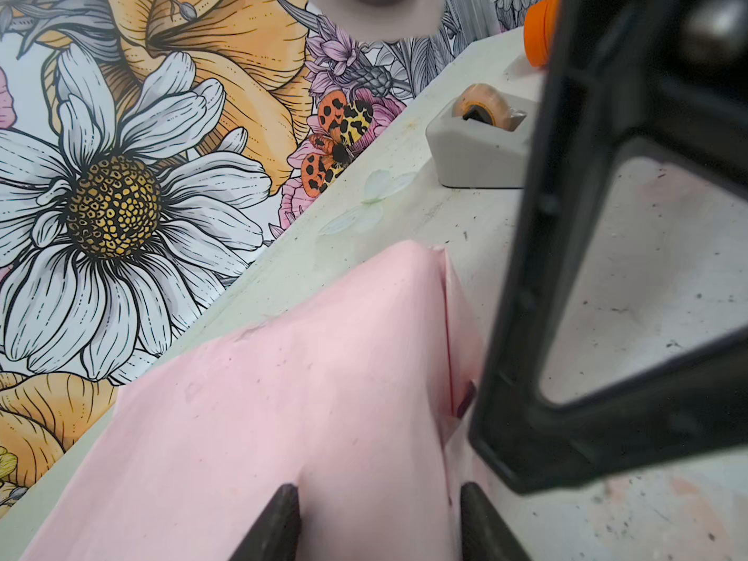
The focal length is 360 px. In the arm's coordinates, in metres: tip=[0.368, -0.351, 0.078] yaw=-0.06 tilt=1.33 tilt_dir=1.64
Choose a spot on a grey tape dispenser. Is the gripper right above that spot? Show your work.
Grey tape dispenser: at (479, 147)
Going straight down, the gripper lands at: (377, 509)
Error right in the picture ≈ 0.070 m
Error up in the picture ≈ 0.235 m
Picture right, in the arm's axes = (cos(yaw), sin(yaw)) = (cos(-0.06), sin(-0.06)) = (0.998, -0.060)
Picture up, in the arm's axes = (-sin(yaw), cos(yaw)) = (0.060, 0.998)
Move = error right * picture right + error up * picture up = 0.070 * (0.998, -0.060) + 0.235 * (0.060, 0.998) = (0.084, 0.230) m
Goal = tip + move = (0.368, -0.351) + (0.084, 0.230) = (0.452, -0.121) m
Length of the move = sqrt(0.084^2 + 0.230^2) = 0.245 m
Lined up (within 0.02 m)? 0.245 >= 0.02, so no
